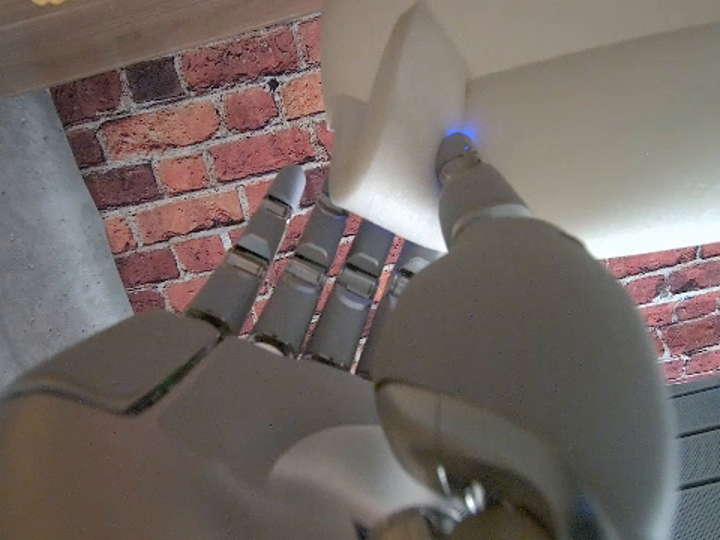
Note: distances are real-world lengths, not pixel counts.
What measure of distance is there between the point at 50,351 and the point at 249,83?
53.0 cm

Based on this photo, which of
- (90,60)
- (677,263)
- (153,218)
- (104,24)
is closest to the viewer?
(104,24)

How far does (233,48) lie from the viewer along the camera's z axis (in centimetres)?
55.3

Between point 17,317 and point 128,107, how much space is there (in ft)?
1.156

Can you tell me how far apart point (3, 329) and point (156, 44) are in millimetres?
451

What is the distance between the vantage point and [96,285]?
661mm

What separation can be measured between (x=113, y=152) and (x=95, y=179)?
0.056 meters

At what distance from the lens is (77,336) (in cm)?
59.1

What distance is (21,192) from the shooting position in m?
0.550

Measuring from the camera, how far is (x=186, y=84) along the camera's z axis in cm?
56.0

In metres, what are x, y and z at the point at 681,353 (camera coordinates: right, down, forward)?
(0.728, 0.176, 0.771)

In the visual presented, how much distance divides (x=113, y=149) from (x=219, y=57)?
0.234 meters

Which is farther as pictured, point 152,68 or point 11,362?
point 152,68

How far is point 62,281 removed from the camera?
586 mm

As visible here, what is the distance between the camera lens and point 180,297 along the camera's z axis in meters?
0.643

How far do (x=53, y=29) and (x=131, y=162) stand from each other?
20.0 centimetres

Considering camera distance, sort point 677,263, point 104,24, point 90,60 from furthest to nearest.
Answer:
point 677,263
point 90,60
point 104,24

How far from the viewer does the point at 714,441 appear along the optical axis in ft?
3.454

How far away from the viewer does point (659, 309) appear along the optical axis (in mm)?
751

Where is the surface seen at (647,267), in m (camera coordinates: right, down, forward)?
(0.599, -0.003, 0.713)

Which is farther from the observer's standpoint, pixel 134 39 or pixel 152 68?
pixel 152 68

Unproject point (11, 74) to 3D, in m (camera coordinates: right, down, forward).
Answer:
(-0.498, -0.258, 0.471)

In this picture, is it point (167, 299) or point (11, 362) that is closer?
point (11, 362)
